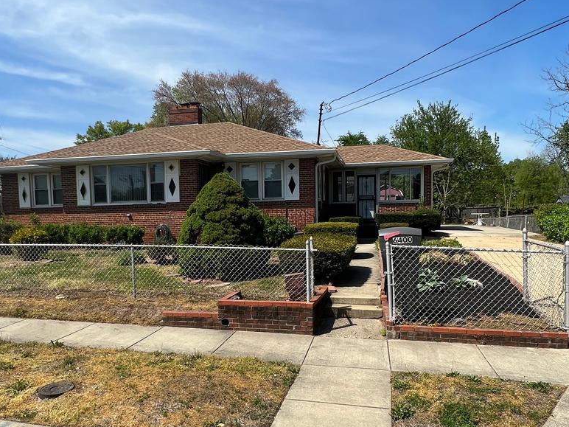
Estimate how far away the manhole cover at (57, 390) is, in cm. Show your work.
Opposite edges: (36, 394), (74, 387)
True size ≈ 37.1 cm
Size in pixels = √((74 − 36)² + (394 − 387)²) = 39 px
Focal length ≈ 510 px
Depth = focal length × true size / size in pixels = 510 × 37.1 / 39 = 485.2 cm
